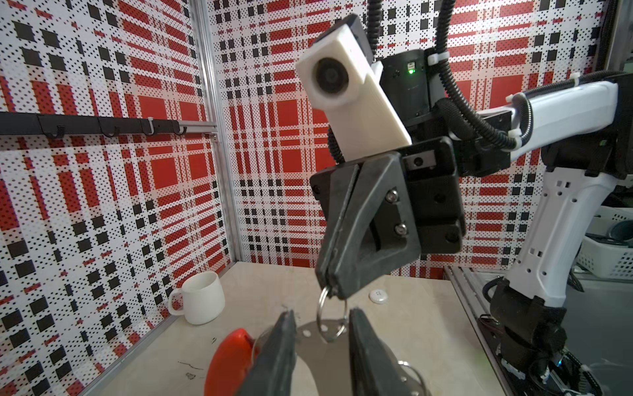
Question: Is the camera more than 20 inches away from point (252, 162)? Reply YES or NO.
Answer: YES

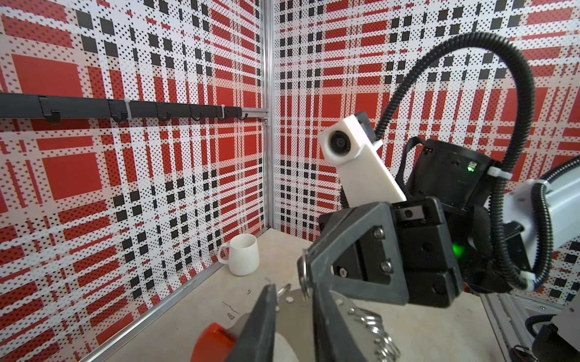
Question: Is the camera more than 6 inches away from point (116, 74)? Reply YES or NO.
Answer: YES

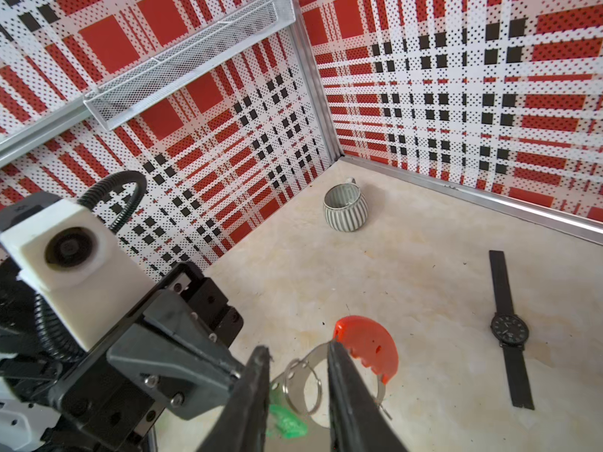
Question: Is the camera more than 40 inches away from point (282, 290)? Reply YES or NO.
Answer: NO

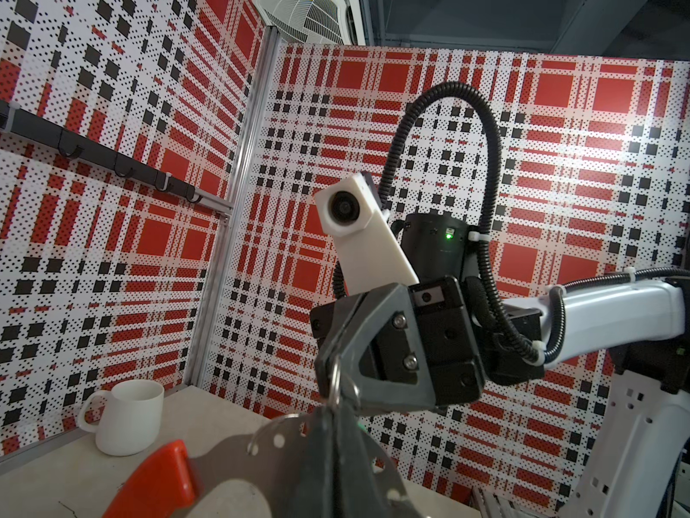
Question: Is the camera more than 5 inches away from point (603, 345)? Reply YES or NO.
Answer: YES

